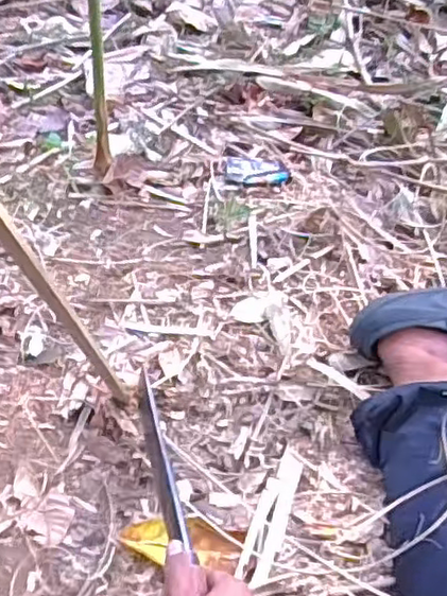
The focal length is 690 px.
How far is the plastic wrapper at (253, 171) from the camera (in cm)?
106.8
